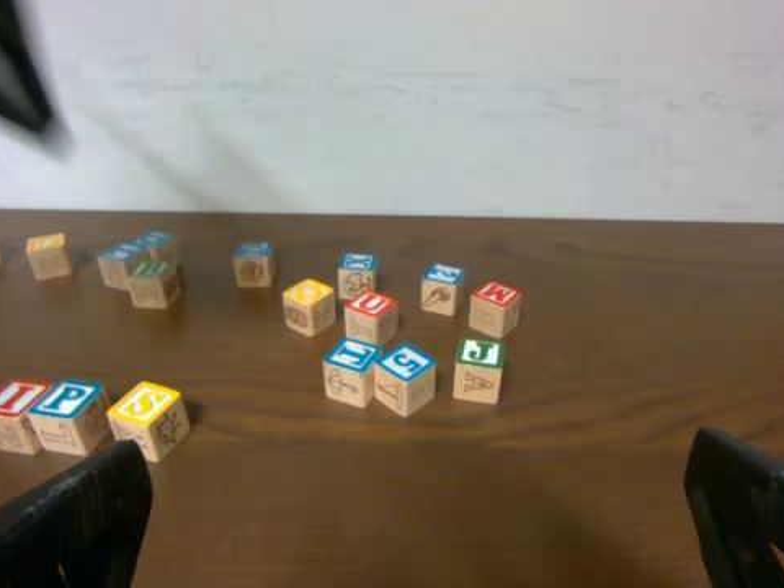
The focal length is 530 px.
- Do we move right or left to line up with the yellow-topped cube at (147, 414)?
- left
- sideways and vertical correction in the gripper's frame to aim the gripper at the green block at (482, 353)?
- 49 millimeters right; 112 millimeters down
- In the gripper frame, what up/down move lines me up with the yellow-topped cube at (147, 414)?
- 117 millimeters down
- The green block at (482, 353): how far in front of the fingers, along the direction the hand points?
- 232 millimeters
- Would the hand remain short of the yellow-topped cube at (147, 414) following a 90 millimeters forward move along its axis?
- yes
